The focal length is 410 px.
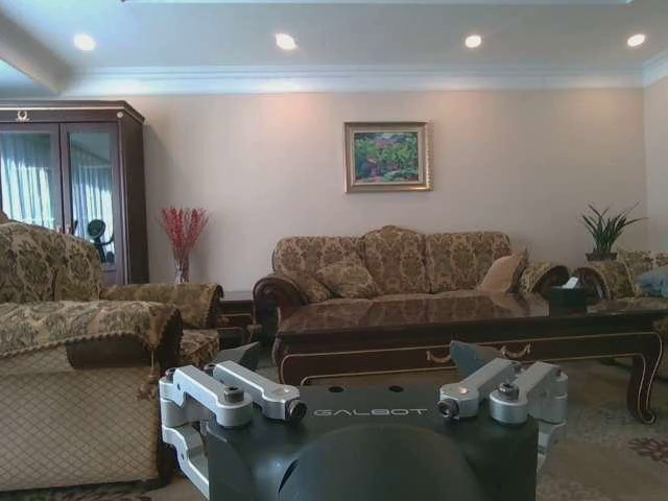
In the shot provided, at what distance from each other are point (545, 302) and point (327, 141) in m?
2.373

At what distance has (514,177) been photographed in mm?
3870

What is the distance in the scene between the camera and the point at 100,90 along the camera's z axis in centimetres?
358.5

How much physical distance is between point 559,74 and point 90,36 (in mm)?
4076

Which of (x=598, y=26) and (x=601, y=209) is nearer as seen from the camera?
(x=598, y=26)

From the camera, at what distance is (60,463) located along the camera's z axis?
1.373m

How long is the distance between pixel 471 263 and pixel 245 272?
6.430ft

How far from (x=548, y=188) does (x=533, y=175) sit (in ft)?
0.612

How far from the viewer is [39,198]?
3189 millimetres

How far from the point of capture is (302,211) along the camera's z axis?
3.723 meters

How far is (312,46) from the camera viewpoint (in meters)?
3.358

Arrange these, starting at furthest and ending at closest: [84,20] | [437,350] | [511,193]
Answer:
[511,193], [84,20], [437,350]

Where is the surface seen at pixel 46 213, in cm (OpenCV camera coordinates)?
(-226.1, -34.3, 319.1)

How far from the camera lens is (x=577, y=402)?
2.039 meters

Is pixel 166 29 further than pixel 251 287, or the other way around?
pixel 251 287

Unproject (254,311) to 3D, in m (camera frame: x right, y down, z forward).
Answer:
(-0.564, 0.379, 2.862)

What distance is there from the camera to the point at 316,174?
3.732 meters

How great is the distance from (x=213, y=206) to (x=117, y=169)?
80.7cm

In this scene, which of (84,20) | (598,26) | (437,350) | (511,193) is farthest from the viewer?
(511,193)

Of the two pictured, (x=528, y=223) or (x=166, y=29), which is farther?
(x=528, y=223)

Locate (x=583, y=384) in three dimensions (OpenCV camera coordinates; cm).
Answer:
(140.1, 71.8, 229.6)

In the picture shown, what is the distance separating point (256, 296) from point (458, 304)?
4.406 feet

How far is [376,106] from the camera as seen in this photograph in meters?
3.774
